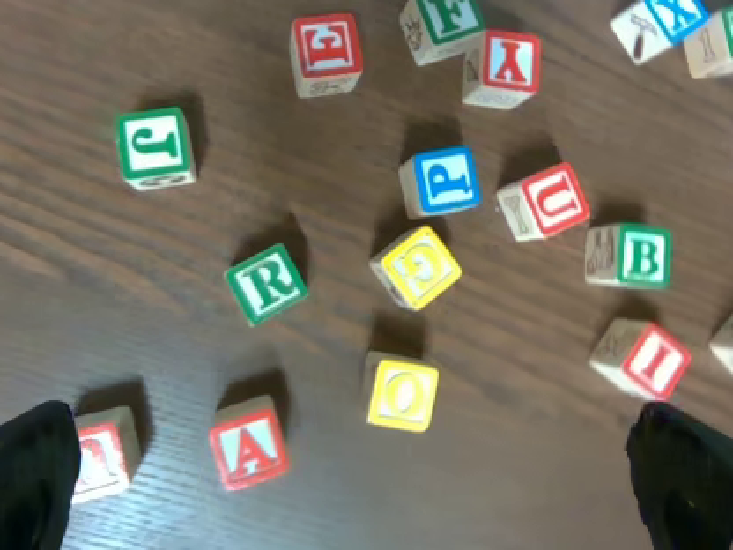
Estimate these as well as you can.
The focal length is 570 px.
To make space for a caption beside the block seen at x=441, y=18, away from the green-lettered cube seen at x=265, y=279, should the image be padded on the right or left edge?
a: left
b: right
b: right
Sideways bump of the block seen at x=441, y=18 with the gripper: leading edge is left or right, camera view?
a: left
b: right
b: right
